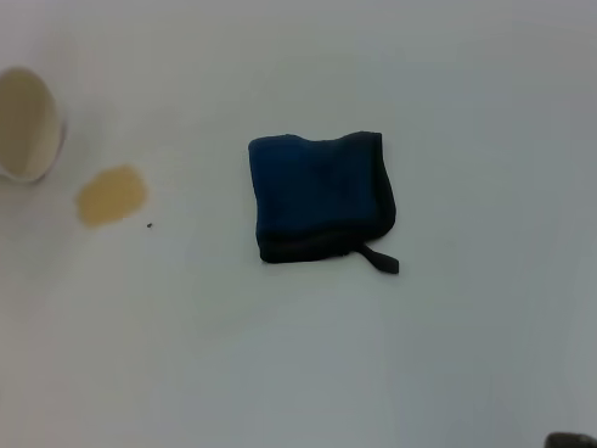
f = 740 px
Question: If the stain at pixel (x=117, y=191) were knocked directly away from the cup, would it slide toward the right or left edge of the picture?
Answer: right

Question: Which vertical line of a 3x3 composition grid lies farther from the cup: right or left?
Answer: right

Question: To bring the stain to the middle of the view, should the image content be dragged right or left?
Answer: right

